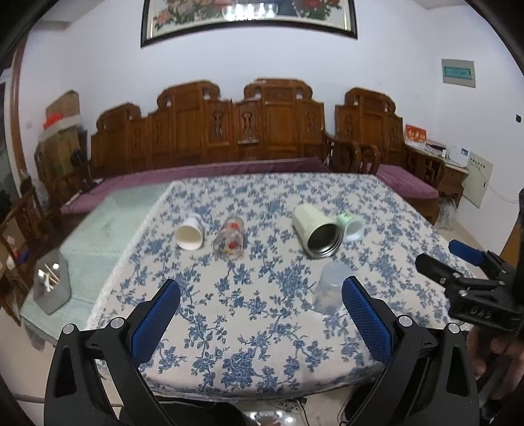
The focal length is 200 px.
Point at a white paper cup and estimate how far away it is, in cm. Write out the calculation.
Pixel: (190, 234)
Edges: (181, 224), (203, 242)
Span in pixels = sqrt((203 - 181)^2 + (242 - 224)^2) = 28 px
Physical span: about 6.7 cm
Depth = focal length * physical span / span in pixels = 200 * 6.7 / 28 = 47.9 cm
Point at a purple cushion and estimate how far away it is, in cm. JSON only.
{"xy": [399, 179], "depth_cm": 111.2}
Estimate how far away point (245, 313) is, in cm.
33.0
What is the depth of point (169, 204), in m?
0.679
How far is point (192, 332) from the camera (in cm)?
29.3
